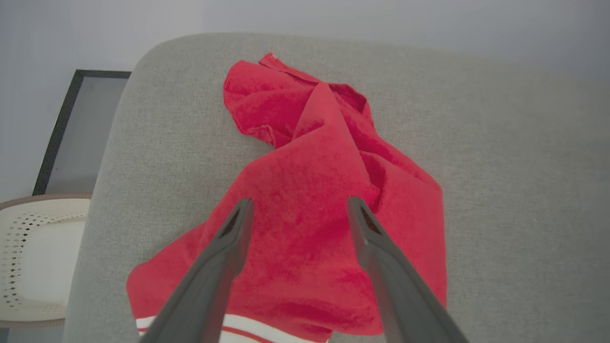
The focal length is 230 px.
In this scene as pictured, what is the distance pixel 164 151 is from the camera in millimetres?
243

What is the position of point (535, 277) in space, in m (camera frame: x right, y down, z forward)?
(0.209, 0.102, 0.198)

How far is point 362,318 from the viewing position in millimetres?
155

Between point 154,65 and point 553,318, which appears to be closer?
point 553,318

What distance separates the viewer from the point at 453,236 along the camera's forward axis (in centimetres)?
20.7

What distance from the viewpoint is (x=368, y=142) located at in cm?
18.8

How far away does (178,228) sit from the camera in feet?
0.72

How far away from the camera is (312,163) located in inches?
5.70

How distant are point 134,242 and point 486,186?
0.34 m

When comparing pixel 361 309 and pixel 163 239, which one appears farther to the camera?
pixel 163 239

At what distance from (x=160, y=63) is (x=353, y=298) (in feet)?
1.04

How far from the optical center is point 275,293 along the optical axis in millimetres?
163

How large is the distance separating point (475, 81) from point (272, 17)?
0.36 meters

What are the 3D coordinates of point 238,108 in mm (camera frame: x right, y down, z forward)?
(-60, -51, 214)

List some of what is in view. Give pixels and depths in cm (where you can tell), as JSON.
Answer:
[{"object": "cream perforated basket", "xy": [34, 257]}, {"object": "garment", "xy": [310, 157], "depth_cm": 14.5}]

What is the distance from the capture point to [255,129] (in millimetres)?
219

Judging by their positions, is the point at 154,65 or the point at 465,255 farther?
the point at 154,65

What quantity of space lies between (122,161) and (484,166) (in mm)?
366
